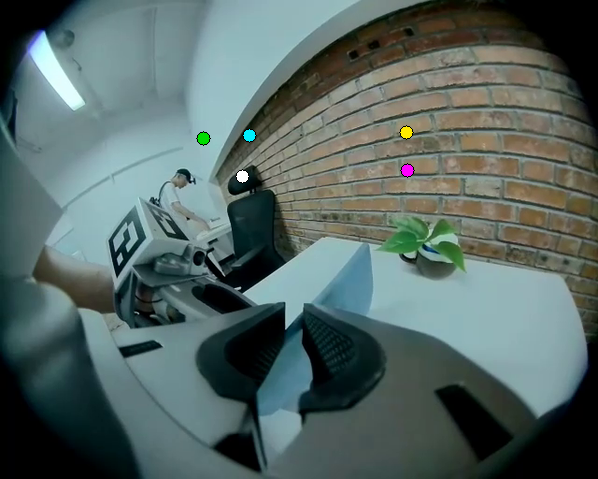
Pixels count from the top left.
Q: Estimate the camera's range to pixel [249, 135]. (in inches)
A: 34.2 in
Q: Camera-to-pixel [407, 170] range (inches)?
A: 13.5 in
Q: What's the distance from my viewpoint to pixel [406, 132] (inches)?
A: 11.5 in
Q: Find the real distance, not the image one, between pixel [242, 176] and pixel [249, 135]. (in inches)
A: 12.2 in
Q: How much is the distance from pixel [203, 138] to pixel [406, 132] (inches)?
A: 75.5 in
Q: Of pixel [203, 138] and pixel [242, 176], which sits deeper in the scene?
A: Pixel [203, 138]
